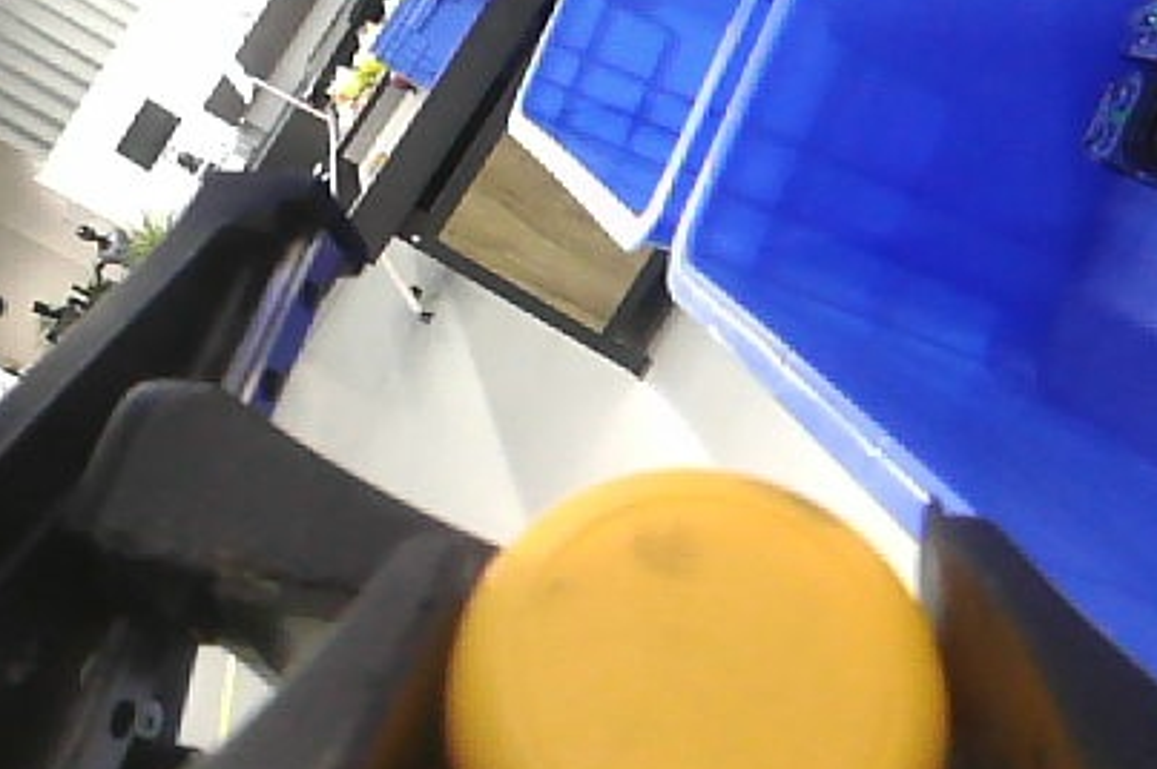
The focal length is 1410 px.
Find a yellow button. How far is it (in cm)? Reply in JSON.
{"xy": [701, 701], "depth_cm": 9.5}
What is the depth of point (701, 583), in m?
0.100
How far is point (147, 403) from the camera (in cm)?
16.4
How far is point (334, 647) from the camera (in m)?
0.094
